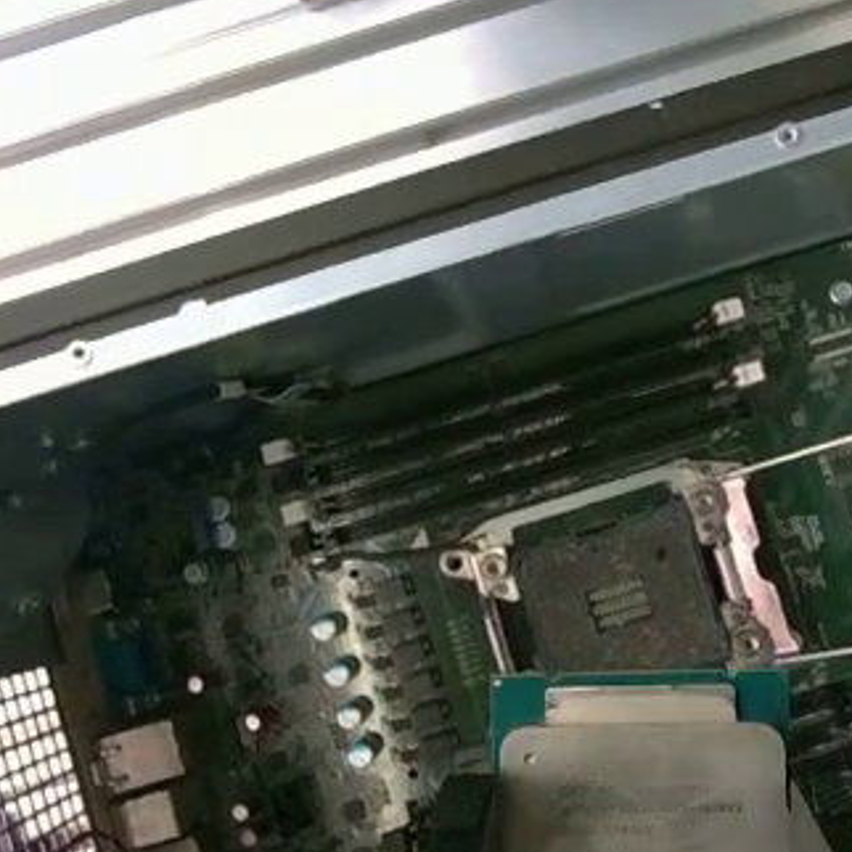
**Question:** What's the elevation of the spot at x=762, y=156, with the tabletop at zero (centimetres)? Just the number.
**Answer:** 16.7

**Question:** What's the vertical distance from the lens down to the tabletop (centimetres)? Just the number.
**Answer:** 35.9

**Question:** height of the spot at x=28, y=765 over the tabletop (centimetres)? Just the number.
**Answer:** 8.0

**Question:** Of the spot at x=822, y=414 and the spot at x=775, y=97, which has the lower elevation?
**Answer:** spot at x=822, y=414

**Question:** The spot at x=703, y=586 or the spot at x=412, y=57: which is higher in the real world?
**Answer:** spot at x=703, y=586

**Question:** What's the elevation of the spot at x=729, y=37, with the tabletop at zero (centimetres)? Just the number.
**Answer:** 0.0

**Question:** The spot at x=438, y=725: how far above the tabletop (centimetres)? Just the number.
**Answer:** 2.2

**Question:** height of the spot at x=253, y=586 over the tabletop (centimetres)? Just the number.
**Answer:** 2.1

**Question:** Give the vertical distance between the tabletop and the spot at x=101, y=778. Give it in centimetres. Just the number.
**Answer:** 5.1

